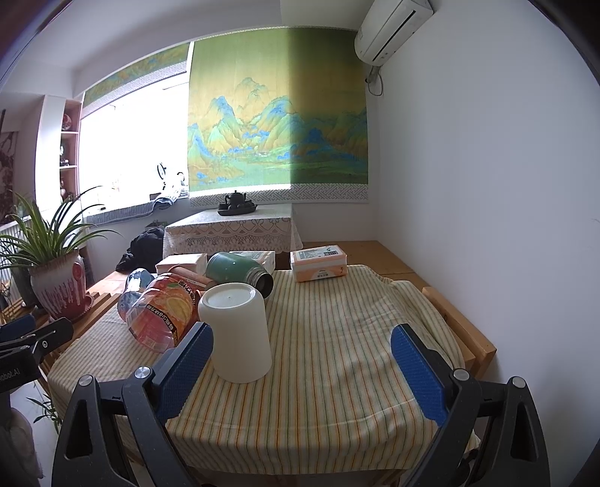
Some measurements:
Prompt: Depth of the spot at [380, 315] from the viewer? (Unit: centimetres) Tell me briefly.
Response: About 33.9 cm.

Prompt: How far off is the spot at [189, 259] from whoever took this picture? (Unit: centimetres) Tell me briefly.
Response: It's 50.6 cm away.

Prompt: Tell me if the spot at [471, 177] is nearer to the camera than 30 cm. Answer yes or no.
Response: No

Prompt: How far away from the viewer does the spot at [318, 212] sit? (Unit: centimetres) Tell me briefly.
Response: Somewhere near 184.0 cm.

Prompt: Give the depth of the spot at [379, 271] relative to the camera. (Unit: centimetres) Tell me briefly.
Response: The depth is 131.3 cm.

